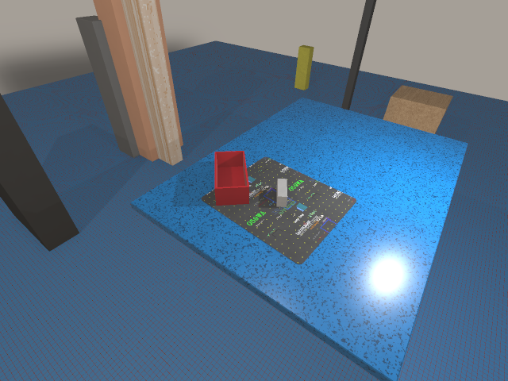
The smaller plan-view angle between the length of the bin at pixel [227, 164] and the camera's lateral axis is 84 degrees.
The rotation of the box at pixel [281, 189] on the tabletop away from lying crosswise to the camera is 86 degrees.
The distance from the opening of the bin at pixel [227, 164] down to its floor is 0.064 metres.
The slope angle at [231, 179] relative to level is 0 degrees.
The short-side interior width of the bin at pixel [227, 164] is 0.093 metres.
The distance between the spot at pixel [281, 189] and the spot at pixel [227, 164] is 0.253 metres.
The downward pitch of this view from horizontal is 40 degrees.
